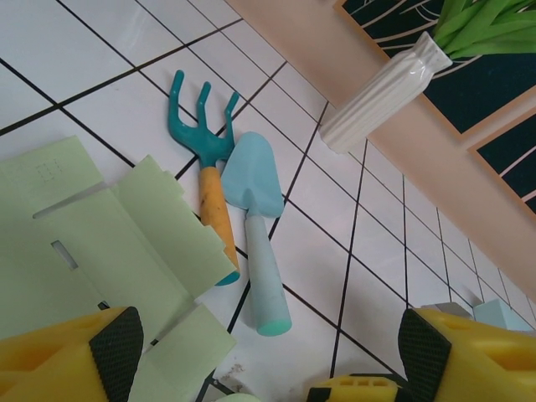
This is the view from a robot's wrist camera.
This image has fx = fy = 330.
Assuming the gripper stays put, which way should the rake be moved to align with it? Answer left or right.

right

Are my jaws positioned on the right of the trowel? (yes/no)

yes

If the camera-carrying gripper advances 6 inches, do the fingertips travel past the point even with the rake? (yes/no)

no

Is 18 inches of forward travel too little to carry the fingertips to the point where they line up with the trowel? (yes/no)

no

